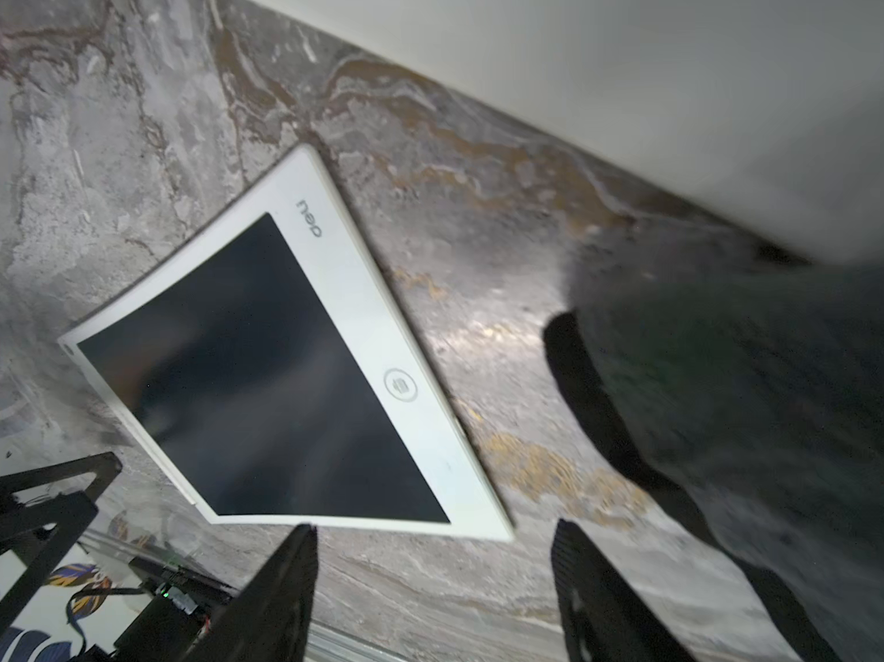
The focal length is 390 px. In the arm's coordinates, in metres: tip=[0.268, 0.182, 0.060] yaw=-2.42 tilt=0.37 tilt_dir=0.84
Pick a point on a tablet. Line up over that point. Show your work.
Tablet: pixel (254, 360)
Spot straight below the gripper: (498, 415)
Gap right in the picture ~ -0.112 m
Gap up in the picture ~ -0.006 m (measured parallel to the ground, though from here the point appears above the landing spot)
Picture right, in the arm's axes = (cos(yaw), sin(yaw)) = (cos(-2.42), sin(-2.42)) = (-0.751, -0.661)
Picture up, in the arm's axes = (-sin(yaw), cos(yaw)) = (0.661, -0.751)
Move = gap right * picture right + gap up * picture up = -0.112 * (-0.751, -0.661) + (-0.006) * (0.661, -0.751) = (0.080, 0.079) m
New position = tip + move = (0.268, 0.182) + (0.080, 0.079) = (0.348, 0.261) m
Distance to move = sqrt(0.080**2 + 0.079**2) = 0.112 m
Lined up before moving (within 0.02 m)? 0.112 >= 0.02, so no
